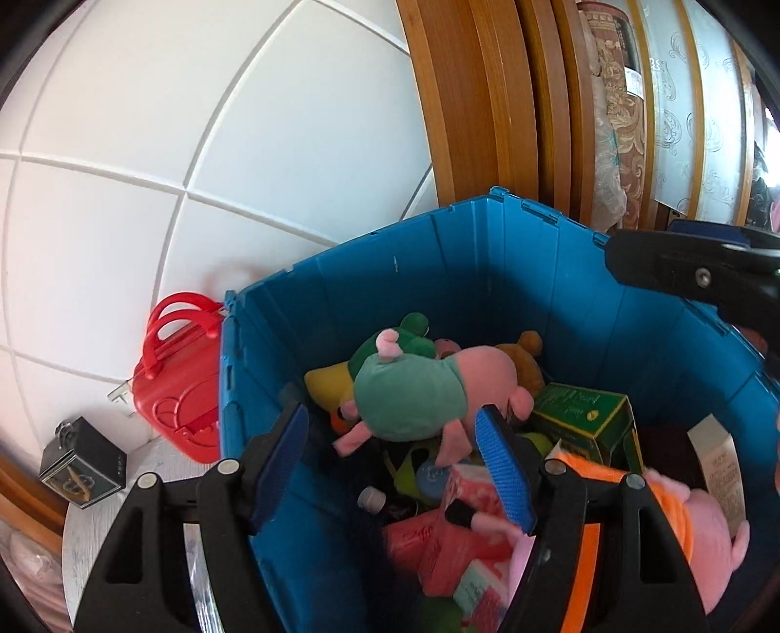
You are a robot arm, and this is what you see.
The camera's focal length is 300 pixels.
For this photo, is the blue plastic bin or the teal dress located at (x=407, y=396) closer to the camera?
a: the blue plastic bin
b: the teal dress
-> b
What's the grasp width for the teal dress located at (x=407, y=396)?
a: 5.6 cm
b: 10.1 cm
c: 18.3 cm
d: 3.1 cm
-> b
